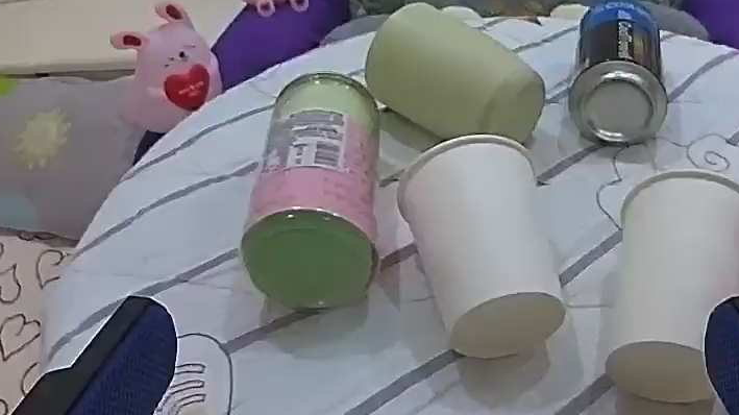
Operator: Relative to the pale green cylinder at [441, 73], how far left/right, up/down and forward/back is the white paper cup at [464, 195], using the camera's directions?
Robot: 1.0 cm right, then 6.3 cm down, then 11.0 cm back
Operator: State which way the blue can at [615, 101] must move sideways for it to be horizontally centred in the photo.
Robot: Left
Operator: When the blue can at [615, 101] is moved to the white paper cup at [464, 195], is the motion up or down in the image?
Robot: Down
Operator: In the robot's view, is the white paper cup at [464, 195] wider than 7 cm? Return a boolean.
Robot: False
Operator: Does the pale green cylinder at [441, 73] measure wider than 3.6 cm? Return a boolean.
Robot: True
